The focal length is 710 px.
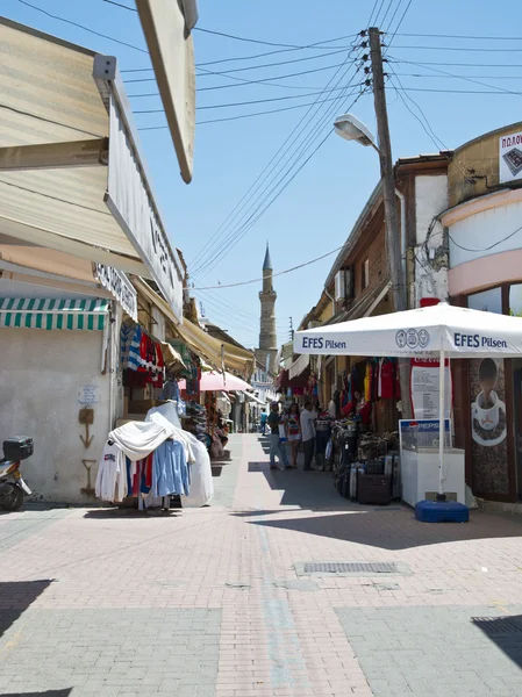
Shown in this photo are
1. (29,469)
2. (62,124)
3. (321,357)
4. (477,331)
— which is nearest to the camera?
(62,124)

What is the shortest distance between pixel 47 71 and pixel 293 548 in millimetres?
5875

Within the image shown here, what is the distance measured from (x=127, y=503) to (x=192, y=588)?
464 cm

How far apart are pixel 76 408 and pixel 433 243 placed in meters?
6.27

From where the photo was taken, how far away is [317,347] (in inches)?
377

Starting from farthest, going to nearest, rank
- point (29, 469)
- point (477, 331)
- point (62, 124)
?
point (29, 469)
point (477, 331)
point (62, 124)

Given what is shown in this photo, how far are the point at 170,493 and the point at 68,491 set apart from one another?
5.77 feet

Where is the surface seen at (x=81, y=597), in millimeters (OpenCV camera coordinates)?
(-1469, 2046, 5836)

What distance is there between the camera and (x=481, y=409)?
11.0 meters

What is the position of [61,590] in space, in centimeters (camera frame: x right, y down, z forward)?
(-170, 206, 603)

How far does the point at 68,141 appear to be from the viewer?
353cm

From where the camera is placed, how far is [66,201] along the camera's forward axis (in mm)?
4043

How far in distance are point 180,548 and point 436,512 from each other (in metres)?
3.48

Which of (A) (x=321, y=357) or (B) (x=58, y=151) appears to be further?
(A) (x=321, y=357)

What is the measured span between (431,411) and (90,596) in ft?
23.3

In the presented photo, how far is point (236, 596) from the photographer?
592cm

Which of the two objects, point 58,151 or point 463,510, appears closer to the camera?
point 58,151

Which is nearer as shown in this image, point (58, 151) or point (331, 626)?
point (58, 151)

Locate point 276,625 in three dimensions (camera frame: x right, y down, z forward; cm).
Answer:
(11, 201, 514)

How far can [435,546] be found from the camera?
780 centimetres

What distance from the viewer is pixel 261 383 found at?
68.3 meters

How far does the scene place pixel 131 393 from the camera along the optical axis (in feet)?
46.9

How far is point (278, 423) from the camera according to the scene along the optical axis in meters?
16.5
